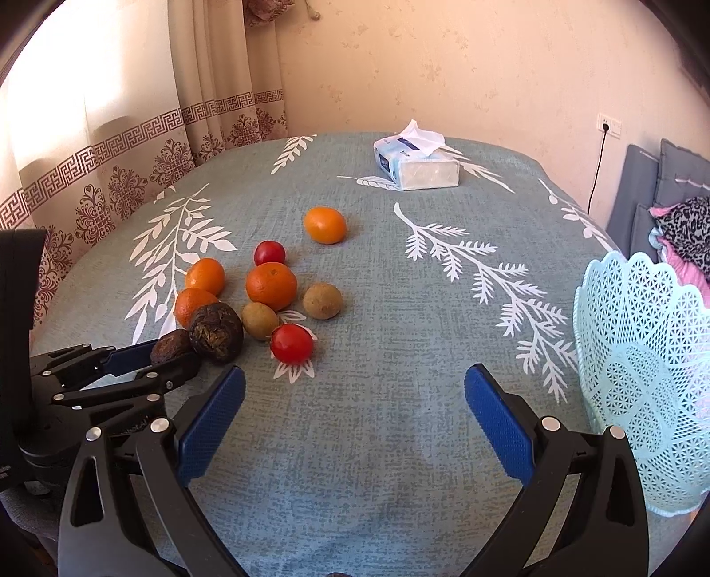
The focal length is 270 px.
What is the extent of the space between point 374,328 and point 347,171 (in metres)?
0.31

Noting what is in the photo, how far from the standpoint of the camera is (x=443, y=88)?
2.726ft

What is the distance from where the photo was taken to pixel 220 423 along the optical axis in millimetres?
82

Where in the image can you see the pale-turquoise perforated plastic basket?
[644, 364]

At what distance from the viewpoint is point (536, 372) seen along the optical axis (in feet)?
0.49

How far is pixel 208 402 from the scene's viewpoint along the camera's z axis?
7.8cm

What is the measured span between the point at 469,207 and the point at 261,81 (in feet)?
3.47

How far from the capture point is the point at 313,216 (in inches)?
10.30

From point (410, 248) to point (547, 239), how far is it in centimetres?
17.4

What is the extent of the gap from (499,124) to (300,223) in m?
1.09

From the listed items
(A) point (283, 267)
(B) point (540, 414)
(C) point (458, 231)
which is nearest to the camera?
(B) point (540, 414)

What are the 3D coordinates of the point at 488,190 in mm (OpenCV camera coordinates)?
(199, -146, 342)

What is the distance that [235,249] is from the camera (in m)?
0.28

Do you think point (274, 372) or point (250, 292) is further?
point (250, 292)

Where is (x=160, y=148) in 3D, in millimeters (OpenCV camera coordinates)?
(-453, -338, 464)

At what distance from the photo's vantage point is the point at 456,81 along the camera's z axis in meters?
0.80

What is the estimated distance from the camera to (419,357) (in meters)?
0.17

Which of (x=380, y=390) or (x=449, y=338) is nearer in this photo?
(x=380, y=390)
